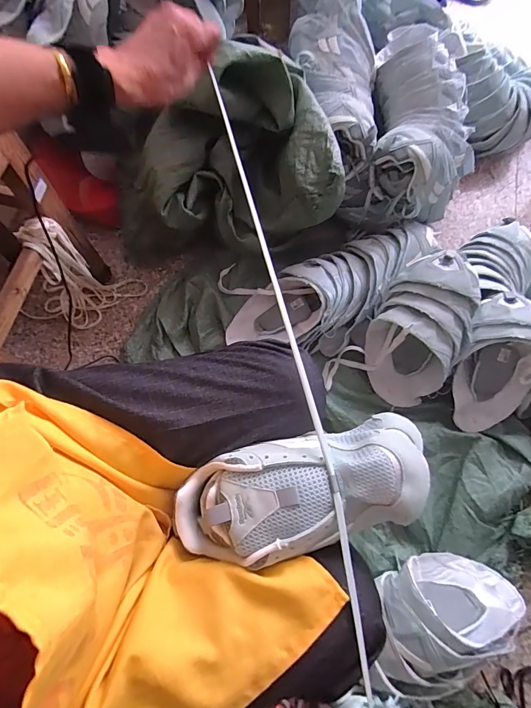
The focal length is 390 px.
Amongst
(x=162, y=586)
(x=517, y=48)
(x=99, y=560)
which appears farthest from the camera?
(x=517, y=48)

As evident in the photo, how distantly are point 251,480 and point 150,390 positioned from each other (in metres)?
0.13

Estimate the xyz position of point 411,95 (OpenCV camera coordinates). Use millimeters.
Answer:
(297, -525, 780)

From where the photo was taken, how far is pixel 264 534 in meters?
0.34

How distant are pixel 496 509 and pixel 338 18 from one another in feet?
3.42

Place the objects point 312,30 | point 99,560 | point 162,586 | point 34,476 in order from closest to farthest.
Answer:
point 34,476
point 99,560
point 162,586
point 312,30

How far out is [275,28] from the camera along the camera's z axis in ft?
4.18

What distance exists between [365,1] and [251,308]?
3.461 feet

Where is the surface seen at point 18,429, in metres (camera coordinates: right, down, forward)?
(-0.171, 0.053, 0.267)

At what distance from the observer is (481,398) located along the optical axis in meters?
0.81

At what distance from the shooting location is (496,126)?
97.3 cm

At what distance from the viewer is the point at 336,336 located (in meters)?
0.85

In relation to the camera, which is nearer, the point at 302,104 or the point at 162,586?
the point at 162,586

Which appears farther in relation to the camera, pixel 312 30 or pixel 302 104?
pixel 312 30

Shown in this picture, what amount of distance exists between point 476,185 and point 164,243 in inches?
33.70

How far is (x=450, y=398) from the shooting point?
0.77m

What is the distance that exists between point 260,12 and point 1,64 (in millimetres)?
1282

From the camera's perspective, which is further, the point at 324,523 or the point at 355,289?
the point at 355,289

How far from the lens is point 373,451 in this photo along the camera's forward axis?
36.3 centimetres

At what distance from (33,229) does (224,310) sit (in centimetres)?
38.3

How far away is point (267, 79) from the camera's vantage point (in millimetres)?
674

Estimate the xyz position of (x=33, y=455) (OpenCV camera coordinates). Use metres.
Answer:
(-0.162, 0.071, 0.270)

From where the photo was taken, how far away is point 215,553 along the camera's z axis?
37.1 cm
